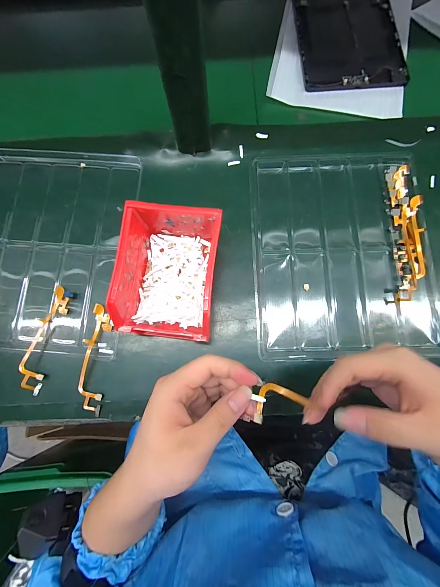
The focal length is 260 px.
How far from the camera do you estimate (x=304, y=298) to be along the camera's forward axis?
0.324 m

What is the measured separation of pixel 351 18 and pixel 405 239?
0.410m

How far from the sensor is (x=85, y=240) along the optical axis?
343mm

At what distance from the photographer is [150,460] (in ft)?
0.593

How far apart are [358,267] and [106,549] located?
0.380 meters

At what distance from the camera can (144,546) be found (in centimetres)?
23.1

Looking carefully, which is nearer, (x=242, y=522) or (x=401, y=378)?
(x=401, y=378)

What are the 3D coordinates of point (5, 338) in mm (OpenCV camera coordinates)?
(-273, 57, 326)

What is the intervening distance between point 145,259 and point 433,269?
0.362m

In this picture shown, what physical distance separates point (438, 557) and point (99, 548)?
33.6 cm

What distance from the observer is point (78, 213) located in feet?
1.146

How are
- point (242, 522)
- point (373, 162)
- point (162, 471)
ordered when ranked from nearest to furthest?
point (162, 471), point (242, 522), point (373, 162)

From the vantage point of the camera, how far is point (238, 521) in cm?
28.8

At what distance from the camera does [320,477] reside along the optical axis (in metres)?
0.371

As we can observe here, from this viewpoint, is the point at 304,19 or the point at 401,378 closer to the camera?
the point at 401,378

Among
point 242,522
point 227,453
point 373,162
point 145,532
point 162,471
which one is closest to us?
point 162,471

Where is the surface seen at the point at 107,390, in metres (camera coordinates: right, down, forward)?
(-0.136, 0.117, 0.308)

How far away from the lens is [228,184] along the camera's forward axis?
14.29 inches

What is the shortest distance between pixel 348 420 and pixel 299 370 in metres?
0.121

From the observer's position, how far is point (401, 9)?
430 millimetres

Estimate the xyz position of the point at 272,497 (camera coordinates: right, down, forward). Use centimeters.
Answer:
(6.6, 25.3, 31.9)

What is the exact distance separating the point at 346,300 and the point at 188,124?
0.291m

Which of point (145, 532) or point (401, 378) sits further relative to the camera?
point (145, 532)
